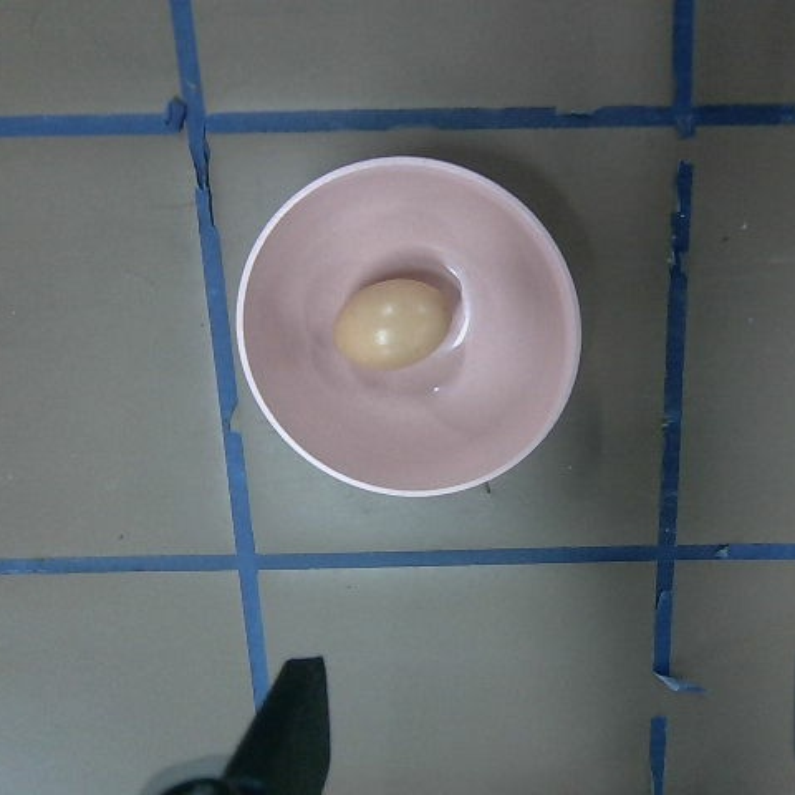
Planning a pinch grasp on the pink bowl: how wide is it? Measure in mm. A rough figure will do. Tell me briefly. -> In reality, the pink bowl is 144 mm wide.
narrower than 70 mm, the egg? -> yes
